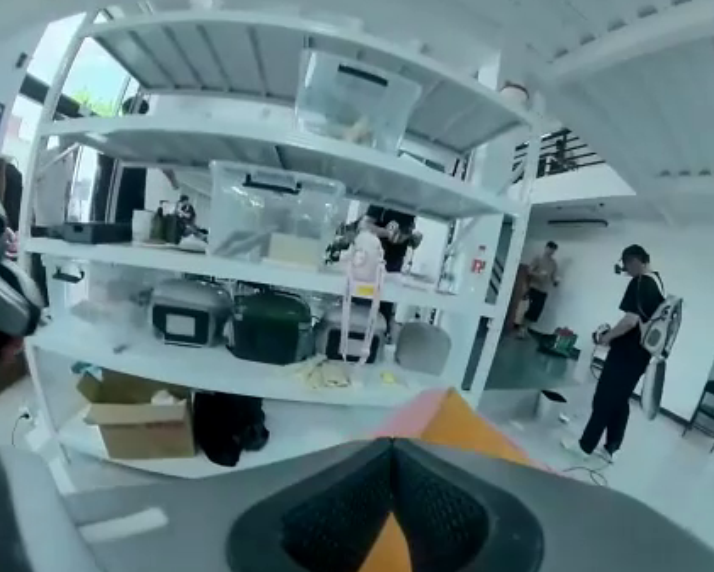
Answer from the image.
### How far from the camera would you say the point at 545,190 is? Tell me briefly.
Close to 3.38 m.

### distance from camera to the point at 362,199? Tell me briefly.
1.37 m.

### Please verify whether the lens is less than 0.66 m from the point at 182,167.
No

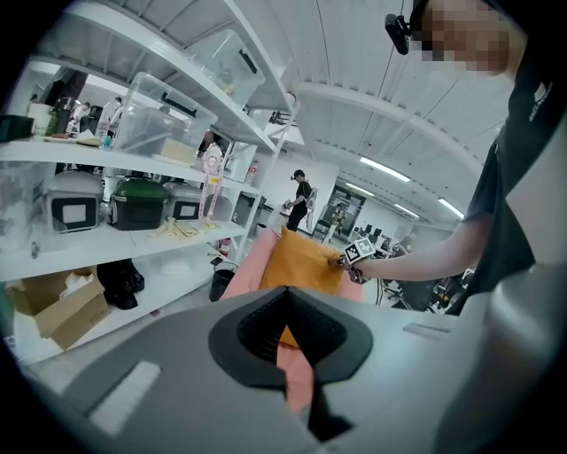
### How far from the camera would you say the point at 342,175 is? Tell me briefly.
Close to 4.41 m.

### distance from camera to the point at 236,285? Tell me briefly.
0.52 m.

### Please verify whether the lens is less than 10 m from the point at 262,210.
Yes

